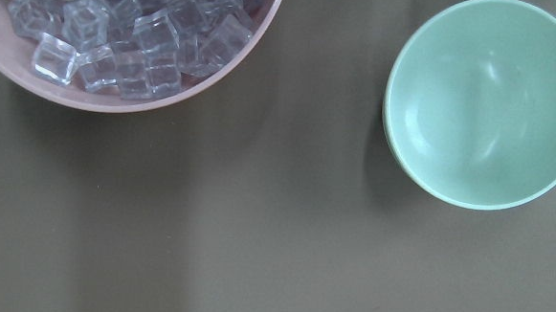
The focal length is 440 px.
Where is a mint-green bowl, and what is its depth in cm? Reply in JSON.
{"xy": [470, 102], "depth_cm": 33.7}
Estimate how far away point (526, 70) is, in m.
0.318
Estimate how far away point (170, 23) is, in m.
0.279
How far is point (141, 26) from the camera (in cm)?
28.0
